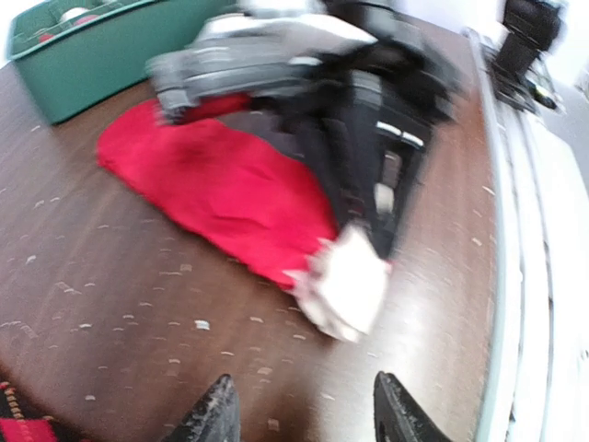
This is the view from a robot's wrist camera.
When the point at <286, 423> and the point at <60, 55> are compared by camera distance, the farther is the point at <60, 55>.
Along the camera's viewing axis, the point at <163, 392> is 4.9 inches out.
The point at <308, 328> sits 6.0 inches from the camera.
